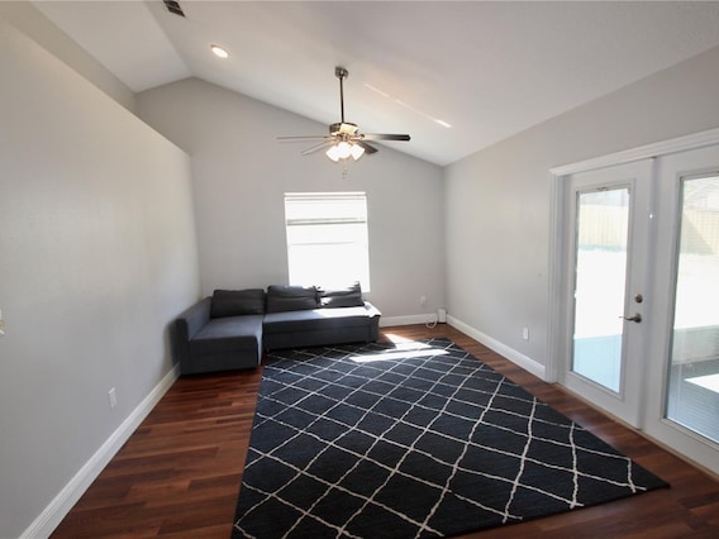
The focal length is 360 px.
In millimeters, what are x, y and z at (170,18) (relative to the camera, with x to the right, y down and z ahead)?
(-1700, -2268, 3330)

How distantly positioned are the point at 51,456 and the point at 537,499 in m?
2.69

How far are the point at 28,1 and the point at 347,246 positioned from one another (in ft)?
13.2

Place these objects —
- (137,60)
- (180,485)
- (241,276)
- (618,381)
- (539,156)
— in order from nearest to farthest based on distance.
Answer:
(180,485) < (618,381) < (539,156) < (137,60) < (241,276)

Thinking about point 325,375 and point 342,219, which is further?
point 342,219

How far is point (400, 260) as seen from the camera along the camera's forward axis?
5728 millimetres

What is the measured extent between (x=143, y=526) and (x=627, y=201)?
12.3 feet

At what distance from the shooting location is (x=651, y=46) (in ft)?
6.71

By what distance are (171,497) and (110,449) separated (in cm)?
75

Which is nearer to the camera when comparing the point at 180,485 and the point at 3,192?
the point at 3,192

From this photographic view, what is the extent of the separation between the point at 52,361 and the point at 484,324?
168 inches

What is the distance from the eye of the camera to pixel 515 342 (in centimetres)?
401

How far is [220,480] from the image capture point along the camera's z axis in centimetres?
232

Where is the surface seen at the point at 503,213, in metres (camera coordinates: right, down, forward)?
(1.67, -0.65, 4.10)

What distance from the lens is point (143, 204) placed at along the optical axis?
343 cm

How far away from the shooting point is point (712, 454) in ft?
6.99

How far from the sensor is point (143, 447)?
2.74m

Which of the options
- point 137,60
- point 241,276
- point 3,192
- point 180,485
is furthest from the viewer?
point 241,276

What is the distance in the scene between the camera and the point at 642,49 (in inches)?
82.4

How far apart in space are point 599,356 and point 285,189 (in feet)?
14.3

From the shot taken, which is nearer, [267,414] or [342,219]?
[267,414]

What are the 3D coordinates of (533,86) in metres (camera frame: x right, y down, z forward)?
(1.36, -1.43, 2.77)

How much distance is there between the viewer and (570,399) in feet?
10.4
